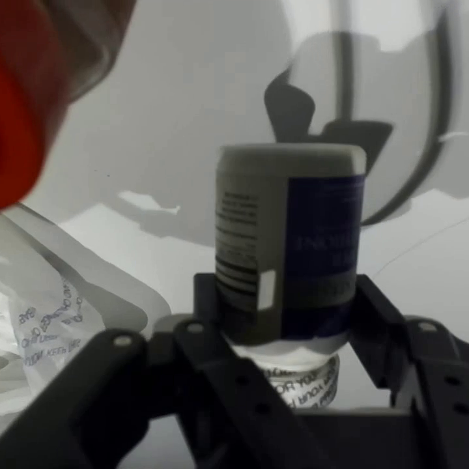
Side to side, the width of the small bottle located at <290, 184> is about 0.04 m.
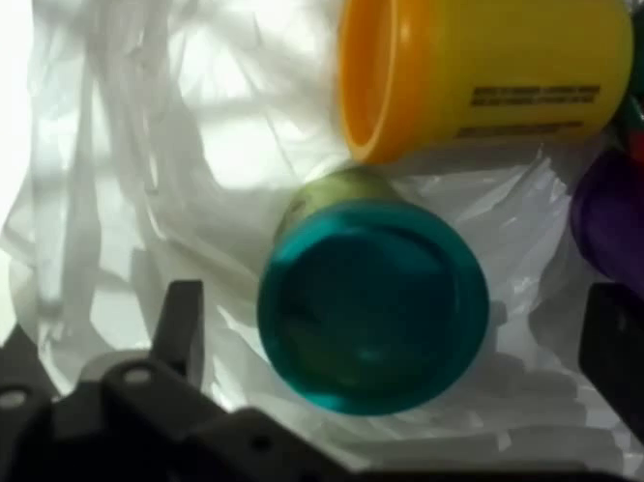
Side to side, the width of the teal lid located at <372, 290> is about 0.05 m.
